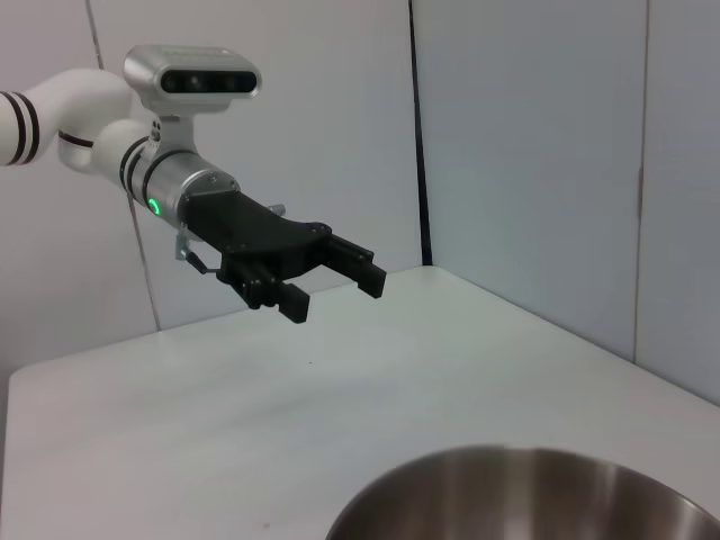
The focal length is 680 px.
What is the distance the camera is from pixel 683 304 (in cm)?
63.5

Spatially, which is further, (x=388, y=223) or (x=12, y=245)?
(x=388, y=223)

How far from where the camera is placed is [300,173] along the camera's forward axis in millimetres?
935

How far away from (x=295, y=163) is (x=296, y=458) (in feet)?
1.471

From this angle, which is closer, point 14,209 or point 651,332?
point 651,332

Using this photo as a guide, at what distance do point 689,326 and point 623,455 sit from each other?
147 mm

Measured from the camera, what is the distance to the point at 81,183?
2.702ft

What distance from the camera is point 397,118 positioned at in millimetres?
975

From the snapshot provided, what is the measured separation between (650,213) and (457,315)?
0.295m

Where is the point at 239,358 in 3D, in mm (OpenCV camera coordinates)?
(-153, 104, 814)

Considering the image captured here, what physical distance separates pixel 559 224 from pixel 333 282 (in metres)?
0.364

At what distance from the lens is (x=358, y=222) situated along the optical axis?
994 mm

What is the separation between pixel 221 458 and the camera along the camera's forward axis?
2.033 ft

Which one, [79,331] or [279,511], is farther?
[79,331]

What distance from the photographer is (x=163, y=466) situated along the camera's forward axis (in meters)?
0.616

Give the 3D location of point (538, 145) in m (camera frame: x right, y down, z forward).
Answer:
(0.191, -0.141, 0.767)

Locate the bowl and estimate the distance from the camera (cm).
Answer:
(529, 495), 43.9 cm

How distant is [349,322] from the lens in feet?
2.890
